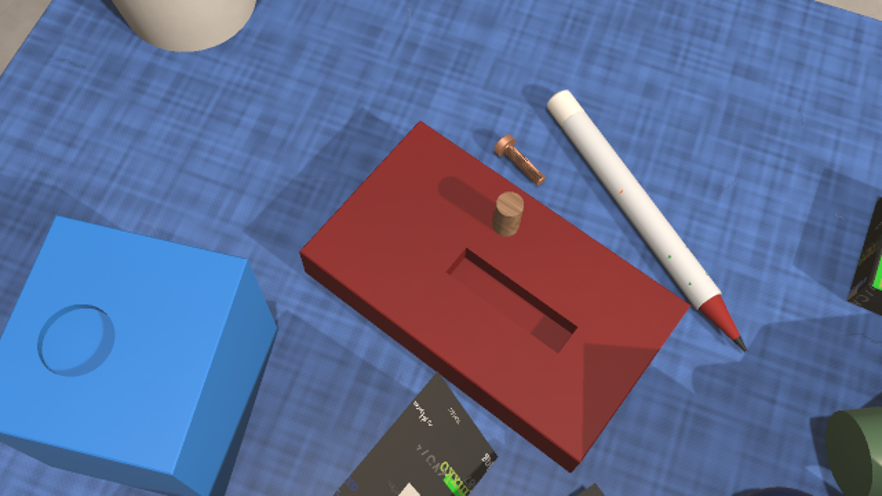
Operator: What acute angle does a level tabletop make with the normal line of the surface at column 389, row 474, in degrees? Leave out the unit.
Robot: 33
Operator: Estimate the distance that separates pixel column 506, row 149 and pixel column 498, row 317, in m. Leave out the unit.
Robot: 0.078
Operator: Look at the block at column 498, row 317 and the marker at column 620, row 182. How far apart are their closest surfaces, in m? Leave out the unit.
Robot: 0.008
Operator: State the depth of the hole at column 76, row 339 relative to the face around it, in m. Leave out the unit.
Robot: 0.004
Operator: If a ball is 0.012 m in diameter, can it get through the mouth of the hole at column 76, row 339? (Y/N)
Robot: Y
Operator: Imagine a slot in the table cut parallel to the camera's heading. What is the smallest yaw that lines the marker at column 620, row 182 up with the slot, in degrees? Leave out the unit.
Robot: 34
